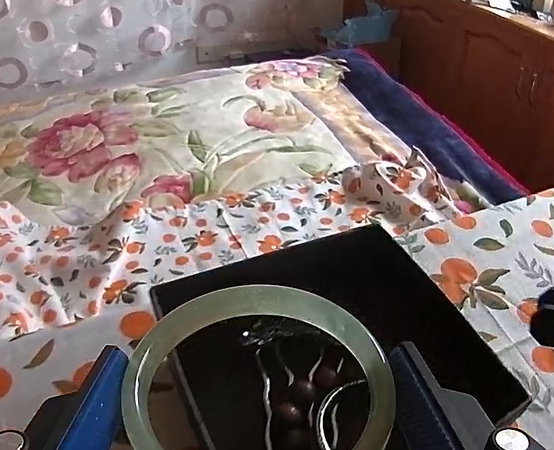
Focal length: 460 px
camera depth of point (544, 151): 50.5 inches.
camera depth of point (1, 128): 39.3 inches.
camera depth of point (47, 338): 9.4 inches.
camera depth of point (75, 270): 24.5 inches.
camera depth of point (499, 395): 6.8 inches.
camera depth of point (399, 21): 68.8 inches.
